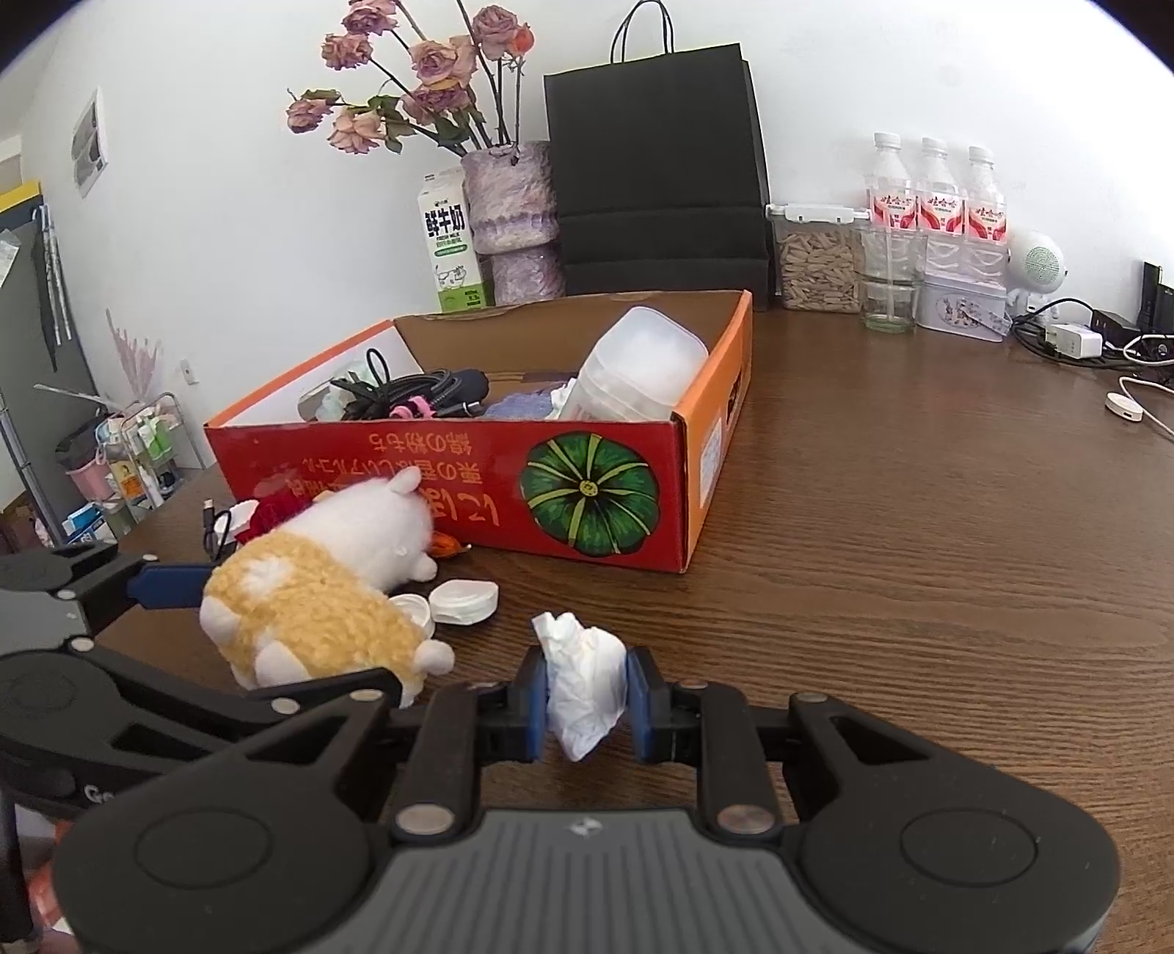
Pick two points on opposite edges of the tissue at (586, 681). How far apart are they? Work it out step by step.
Actual size ≈ 3.4 cm
Endpoints: (576, 618), (597, 744)
Apparent size = sqrt((597 - 576)^2 + (744 - 618)^2) = 128 px
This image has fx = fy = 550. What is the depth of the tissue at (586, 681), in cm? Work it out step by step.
Depth = focal length * actual size / apparent size = 550 * 3.4 / 128 = 14.6 cm
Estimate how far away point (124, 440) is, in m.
1.23
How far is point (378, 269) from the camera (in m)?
0.88
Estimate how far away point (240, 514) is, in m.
0.31
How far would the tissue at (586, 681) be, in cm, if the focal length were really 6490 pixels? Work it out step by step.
Depth = focal length * actual size / apparent size = 6490 * 3.4 / 128 = 172.4 cm
